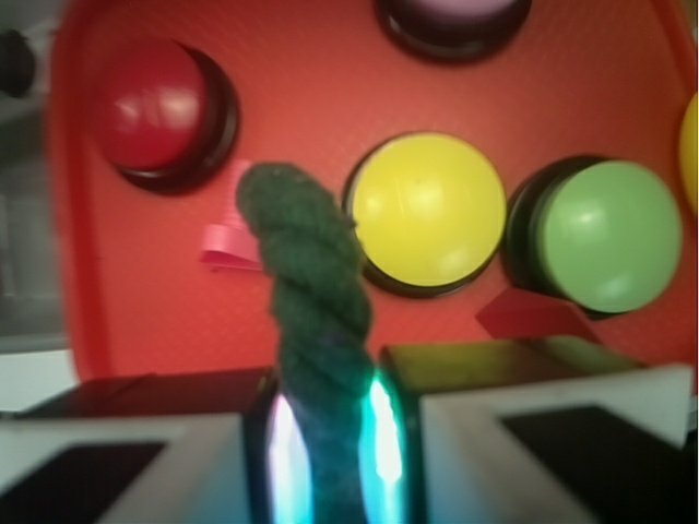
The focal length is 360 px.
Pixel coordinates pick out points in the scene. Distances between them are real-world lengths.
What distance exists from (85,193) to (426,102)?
8.40 inches

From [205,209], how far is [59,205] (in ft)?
0.300

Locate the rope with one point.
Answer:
(311, 328)

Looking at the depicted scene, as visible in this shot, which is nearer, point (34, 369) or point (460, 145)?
point (460, 145)

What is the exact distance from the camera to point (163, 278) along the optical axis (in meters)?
0.215

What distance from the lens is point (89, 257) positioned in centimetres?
21.6

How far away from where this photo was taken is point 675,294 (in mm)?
189

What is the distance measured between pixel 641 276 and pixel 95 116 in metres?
0.287

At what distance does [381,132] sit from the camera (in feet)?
0.663

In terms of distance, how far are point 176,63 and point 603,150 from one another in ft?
0.777

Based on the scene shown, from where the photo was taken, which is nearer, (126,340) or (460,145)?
(460,145)

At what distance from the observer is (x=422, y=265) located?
0.543ft

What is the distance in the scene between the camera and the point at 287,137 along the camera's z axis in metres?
0.207

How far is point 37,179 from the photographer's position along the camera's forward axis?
23.1 cm

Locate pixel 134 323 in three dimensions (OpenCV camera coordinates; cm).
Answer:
(-12.1, 3.5, 21.7)

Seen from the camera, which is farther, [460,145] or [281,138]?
[281,138]

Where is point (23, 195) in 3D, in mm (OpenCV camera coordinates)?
(-215, -50, 233)

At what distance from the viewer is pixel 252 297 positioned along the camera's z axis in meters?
0.211
